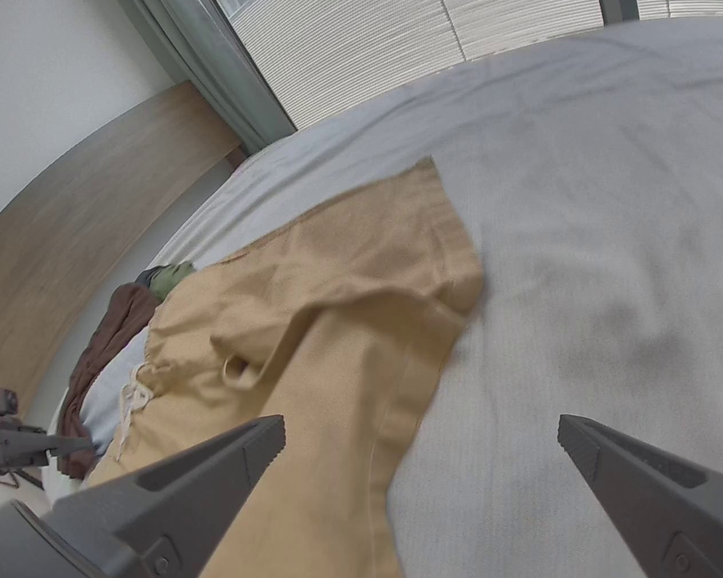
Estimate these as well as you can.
Q: Which is farther away in this picture, the point at (262, 278) or the point at (314, 426)? Answer in a sentence.
A: Of the point at (262, 278) and the point at (314, 426), the camera is farther from the point at (262, 278).
Q: I'm wondering how far the point at (513, 35) is from the point at (411, 285). Answer in a sentence.
A: The actual distance between the point at (411, 285) and the point at (513, 35) is close to 110.4 cm.
Q: Which one is more distant from the lens: the point at (305, 208) or the point at (411, 285)? Answer in a sentence.
A: As for the point at (305, 208) and the point at (411, 285), the farther away is the point at (305, 208).
Q: Which is closer to where the photo was taken from, the point at (513, 35) or the point at (617, 376)? Answer in a sentence.
A: Between the point at (513, 35) and the point at (617, 376), the lens is nearest to the point at (617, 376).
Q: From the camera, how far is the point at (207, 163)? Answer in a sentence.
A: The distance from the camera to the point at (207, 163) is 113.3 cm.
